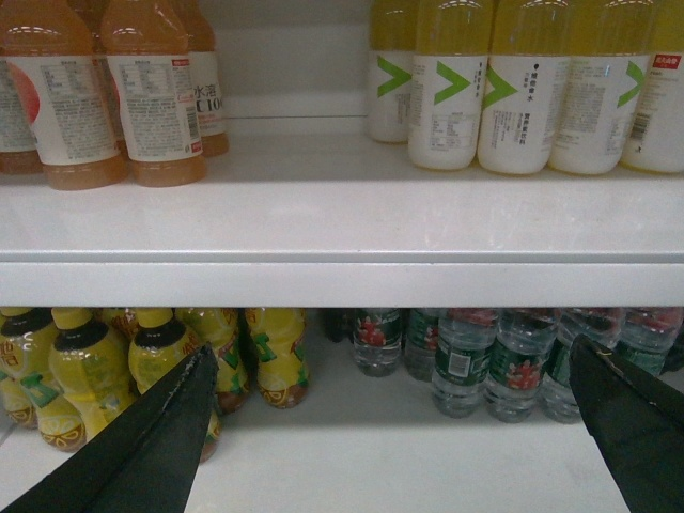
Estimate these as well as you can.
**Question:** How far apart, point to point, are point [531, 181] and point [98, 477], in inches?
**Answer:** 15.5 in

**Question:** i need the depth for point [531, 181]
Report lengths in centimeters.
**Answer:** 38.5 cm

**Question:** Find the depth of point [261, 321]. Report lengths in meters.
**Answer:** 0.459 m

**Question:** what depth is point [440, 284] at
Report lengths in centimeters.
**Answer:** 26.6 cm

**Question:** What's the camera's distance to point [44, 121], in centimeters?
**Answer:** 33.9 cm

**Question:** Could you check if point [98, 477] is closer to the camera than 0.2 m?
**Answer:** Yes

